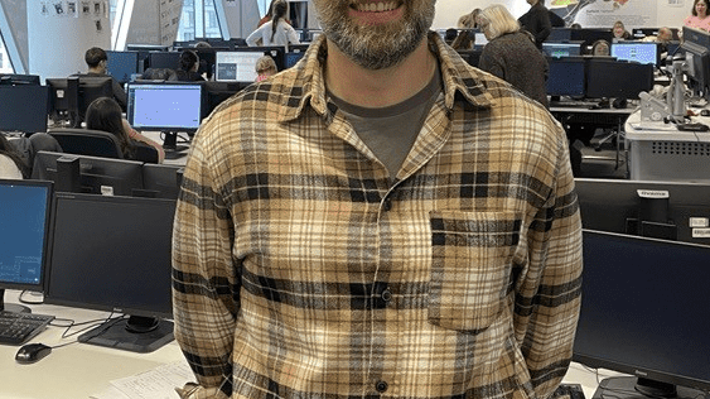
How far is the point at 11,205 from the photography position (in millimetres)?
3493

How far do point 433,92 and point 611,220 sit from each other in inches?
71.2

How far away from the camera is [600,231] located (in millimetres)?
2912

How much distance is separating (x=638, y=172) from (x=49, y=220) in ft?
14.9

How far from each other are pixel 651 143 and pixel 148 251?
4461mm

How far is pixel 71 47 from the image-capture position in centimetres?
1291

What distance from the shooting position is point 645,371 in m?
2.68

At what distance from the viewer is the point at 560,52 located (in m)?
13.7

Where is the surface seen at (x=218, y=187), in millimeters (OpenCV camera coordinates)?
(-190, -17, 1520)

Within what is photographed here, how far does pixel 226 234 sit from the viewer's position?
1557 millimetres

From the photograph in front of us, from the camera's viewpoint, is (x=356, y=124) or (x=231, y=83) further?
(x=231, y=83)

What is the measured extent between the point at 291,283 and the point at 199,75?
9.69 meters

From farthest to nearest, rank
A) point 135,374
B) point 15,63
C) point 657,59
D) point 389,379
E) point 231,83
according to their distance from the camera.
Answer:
point 15,63, point 657,59, point 231,83, point 135,374, point 389,379

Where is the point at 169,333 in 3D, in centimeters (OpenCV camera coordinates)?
(-57, 41, 334)

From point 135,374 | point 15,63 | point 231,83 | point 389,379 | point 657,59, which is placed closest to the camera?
point 389,379

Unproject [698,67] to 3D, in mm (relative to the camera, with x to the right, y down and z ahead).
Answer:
(2444, -940, 7852)

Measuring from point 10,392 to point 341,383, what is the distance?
171 centimetres

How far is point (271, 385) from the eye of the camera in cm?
152

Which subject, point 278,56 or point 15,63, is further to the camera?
point 15,63

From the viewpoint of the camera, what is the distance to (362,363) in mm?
1463

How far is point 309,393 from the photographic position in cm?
147

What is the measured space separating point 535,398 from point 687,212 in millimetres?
1734

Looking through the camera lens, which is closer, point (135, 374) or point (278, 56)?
point (135, 374)
